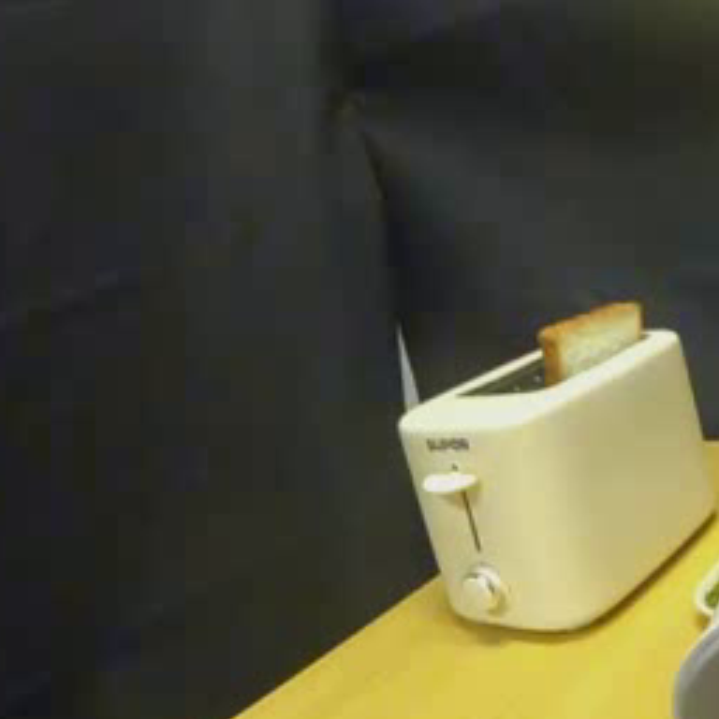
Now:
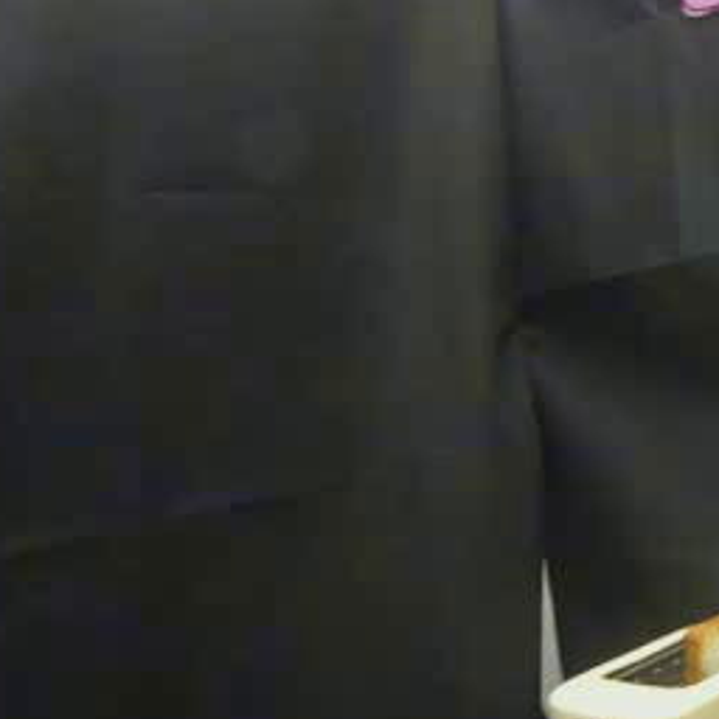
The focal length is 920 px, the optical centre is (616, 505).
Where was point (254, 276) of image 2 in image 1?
[62, 73]
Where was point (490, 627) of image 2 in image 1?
[349, 404]
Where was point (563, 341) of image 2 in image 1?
[393, 108]
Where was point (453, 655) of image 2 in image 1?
[312, 434]
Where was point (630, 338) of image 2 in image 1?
[462, 95]
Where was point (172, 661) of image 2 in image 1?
[19, 479]
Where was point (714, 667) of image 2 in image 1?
[574, 368]
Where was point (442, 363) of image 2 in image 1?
[267, 139]
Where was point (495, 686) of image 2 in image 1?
[360, 462]
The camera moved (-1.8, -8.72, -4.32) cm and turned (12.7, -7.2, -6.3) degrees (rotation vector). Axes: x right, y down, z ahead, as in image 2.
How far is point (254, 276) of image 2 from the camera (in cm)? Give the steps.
Same point in image 1: (62, 73)
Lens distortion: too large to triangulate
Estimated depth ≈ 82.5 cm
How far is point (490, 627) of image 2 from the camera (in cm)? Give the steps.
Same point in image 1: (349, 404)
Lens distortion: too large to triangulate
Estimated depth ≈ 103.4 cm
